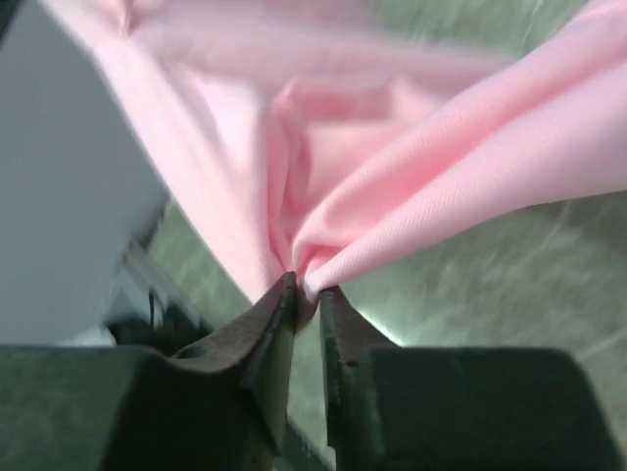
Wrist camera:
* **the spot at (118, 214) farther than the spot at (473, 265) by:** 12.6 inches
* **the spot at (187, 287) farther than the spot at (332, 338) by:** 23.5 inches
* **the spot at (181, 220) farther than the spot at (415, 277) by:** 10.0 inches
